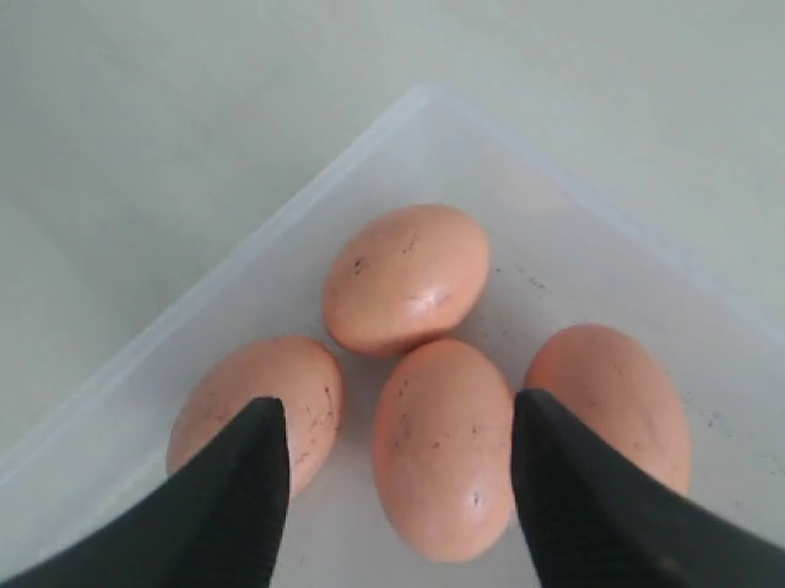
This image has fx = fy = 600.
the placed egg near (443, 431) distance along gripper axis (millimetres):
28
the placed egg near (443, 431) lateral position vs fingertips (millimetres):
right: 12
